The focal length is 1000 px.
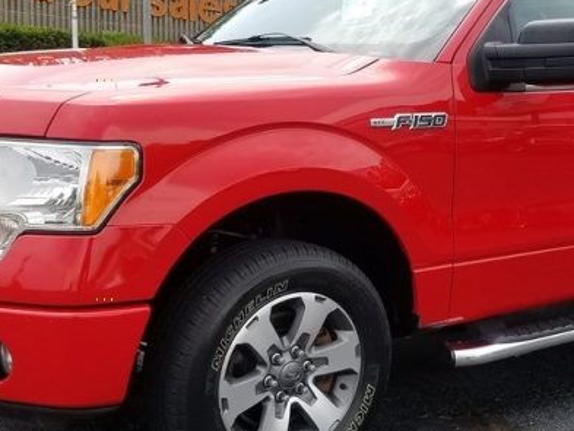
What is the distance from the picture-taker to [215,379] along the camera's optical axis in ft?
9.88

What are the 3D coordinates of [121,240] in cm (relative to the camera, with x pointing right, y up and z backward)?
(-45, -7, -281)

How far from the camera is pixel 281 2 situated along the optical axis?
14.1ft

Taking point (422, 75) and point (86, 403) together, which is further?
point (422, 75)

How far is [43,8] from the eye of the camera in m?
18.3

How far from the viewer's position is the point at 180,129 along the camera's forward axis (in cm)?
290

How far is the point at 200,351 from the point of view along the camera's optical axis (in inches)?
116

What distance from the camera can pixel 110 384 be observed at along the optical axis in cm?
287

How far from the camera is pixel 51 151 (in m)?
2.81

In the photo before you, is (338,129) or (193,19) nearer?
(338,129)

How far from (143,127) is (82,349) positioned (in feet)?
2.07

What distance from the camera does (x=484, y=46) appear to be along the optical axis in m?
3.48

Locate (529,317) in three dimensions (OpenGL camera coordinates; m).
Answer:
(1.02, -0.43, -4.16)

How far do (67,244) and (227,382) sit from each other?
2.17ft

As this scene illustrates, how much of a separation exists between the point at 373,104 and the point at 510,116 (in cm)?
61

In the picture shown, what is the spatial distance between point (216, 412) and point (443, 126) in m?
1.22

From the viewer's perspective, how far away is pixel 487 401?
4.20m

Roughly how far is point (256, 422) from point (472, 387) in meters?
1.46

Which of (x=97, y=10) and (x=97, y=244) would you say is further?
(x=97, y=10)

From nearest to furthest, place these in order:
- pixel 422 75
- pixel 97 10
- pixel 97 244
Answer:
pixel 97 244 → pixel 422 75 → pixel 97 10

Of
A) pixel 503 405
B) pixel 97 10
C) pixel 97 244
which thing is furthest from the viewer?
pixel 97 10

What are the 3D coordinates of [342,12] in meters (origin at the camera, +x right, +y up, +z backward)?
(0.22, 0.80, -3.97)

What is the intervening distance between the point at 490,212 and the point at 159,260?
4.30ft
